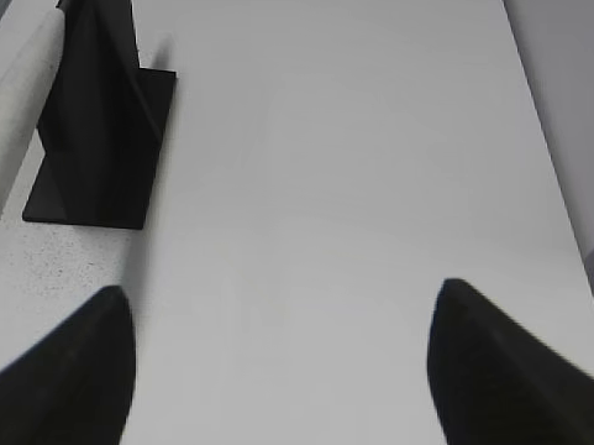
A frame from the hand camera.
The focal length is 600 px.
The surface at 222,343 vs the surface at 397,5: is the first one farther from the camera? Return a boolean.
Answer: False
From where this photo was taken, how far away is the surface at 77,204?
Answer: About 0.388 m.
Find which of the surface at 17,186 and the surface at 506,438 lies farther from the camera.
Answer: The surface at 17,186.
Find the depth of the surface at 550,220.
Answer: About 0.450 m.
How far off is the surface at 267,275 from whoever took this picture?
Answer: About 0.400 m.
